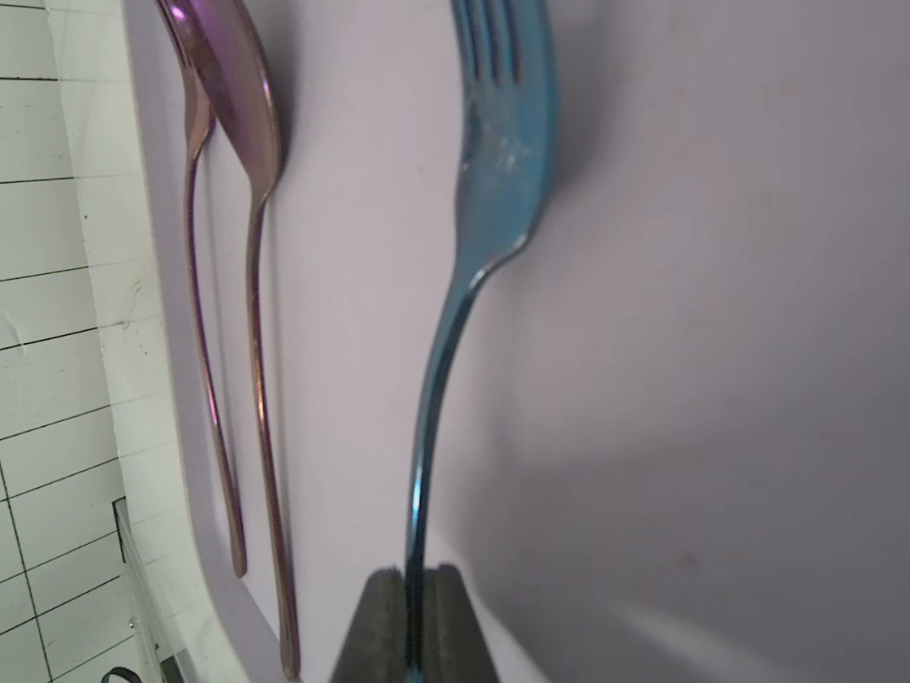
Tell the distance of the fingers tips to the blue fork near column 491, row 153. Use meters. Just the number. Answer: 0.072
